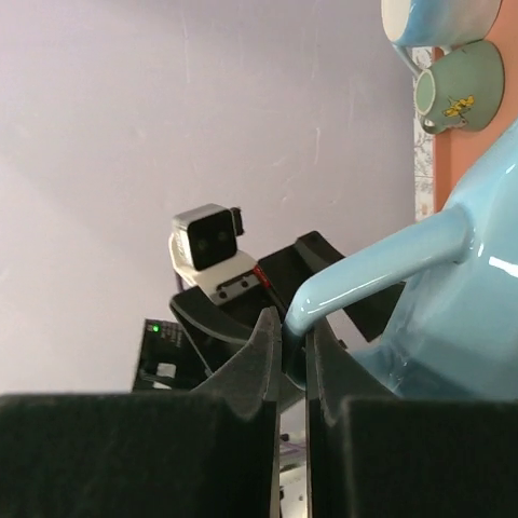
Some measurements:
For a two-finger grasp, how wide is the green mug seen at (458, 92)? Tell me briefly. -> To fit around the green mug seen at (458, 92), the fingers should spread 0.09m.
What is the depth value of the green mug seen at (458, 92)? Tell me briefly. -> The green mug seen at (458, 92) lies at roughly 0.41m from the camera.
